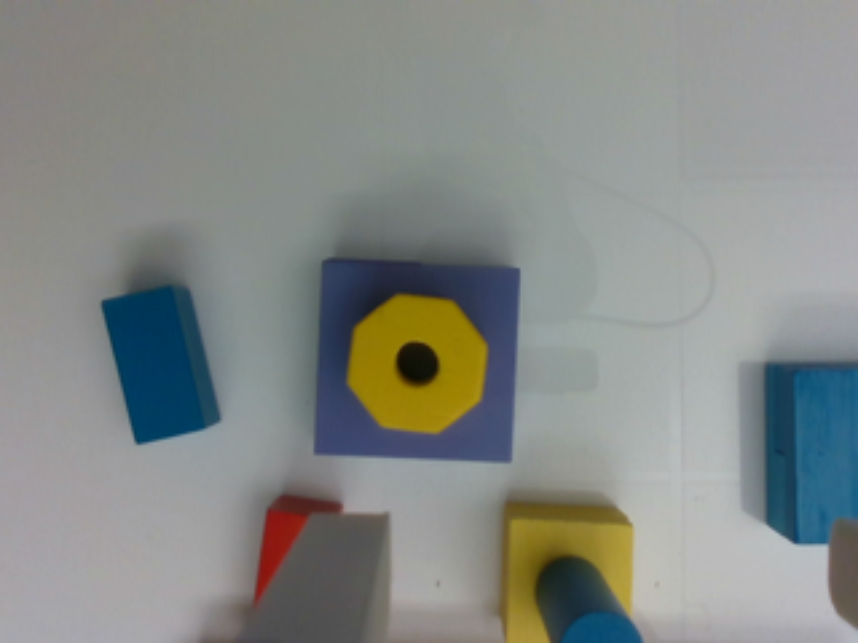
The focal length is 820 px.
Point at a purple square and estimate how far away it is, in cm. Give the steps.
Location: (355, 288)
Opposite edges: (321, 356), (514, 364)
Size in pixels = √((514 - 321)² + (364 - 356)²) = 193 px
Real size ≈ 7.8 cm
Distance from the camera = focal length · real size / size in pixels = 820 · 7.8 / 193 = 33.1 cm
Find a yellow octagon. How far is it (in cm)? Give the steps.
Location: (419, 357)
Opposite edges: (409, 431), (426, 298)
Size in pixels = √((426 - 409)² + (431 - 298)²) = 134 px
Real size ≈ 5.0 cm
Distance from the camera = focal length · real size / size in pixels = 820 · 5.0 / 134 = 30.6 cm
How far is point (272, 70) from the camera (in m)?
0.360
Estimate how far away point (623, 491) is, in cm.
36.0
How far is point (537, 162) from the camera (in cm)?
35.9
